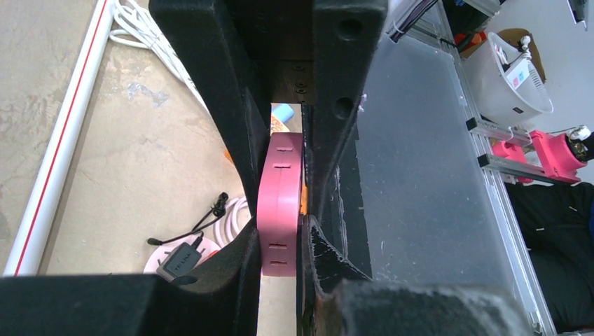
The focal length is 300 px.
Let me know the depth of the spot at (574, 183). No need to be exact. 93 cm.
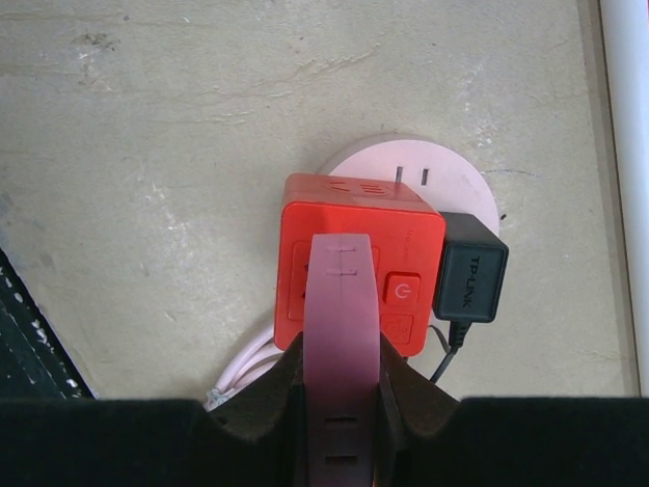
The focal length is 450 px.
Let me know the depth of the spot at (84, 339). No need to be exact. 26 cm.
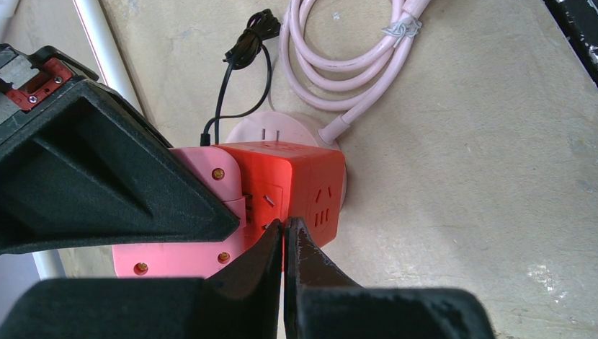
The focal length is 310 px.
Let me know the depth of the spot at (460, 231). No need to be exact. 19 cm.
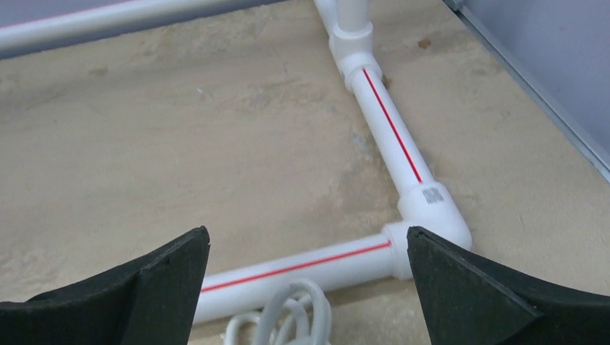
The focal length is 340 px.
Let me know the depth of the spot at (608, 311). No need to be exact. 5 cm.
